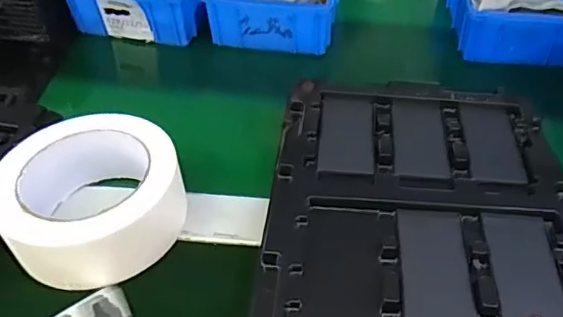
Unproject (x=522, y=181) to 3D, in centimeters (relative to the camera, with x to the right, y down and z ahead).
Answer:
(18.7, 1.8, 36.5)

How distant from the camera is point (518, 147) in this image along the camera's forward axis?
39.3 cm

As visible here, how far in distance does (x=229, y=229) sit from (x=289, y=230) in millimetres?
59

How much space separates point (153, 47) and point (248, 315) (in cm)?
36.0

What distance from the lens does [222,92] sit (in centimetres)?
59.6

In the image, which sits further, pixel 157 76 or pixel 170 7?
pixel 157 76

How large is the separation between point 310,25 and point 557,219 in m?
0.31

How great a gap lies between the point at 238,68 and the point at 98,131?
0.21 metres

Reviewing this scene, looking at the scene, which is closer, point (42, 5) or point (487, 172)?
point (487, 172)

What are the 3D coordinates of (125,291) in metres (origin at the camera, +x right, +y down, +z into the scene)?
(-0.100, 0.086, 0.355)

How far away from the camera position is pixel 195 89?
0.60 m

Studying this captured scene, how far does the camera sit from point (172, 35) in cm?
55.8

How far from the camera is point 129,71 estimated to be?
0.61 meters

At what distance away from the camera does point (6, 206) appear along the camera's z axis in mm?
344

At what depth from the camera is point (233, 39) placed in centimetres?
54.9

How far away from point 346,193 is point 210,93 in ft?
0.95

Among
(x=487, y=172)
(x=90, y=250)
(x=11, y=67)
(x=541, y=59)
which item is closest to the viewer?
(x=90, y=250)

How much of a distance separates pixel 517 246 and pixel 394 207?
8.8 cm

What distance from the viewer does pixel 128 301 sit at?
349 millimetres

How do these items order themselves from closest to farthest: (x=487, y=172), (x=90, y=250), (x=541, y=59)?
(x=90, y=250), (x=487, y=172), (x=541, y=59)

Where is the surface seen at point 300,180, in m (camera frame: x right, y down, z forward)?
(0.016, 0.015, 0.372)

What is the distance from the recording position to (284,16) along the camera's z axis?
51.8 cm

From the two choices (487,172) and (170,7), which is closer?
(487,172)
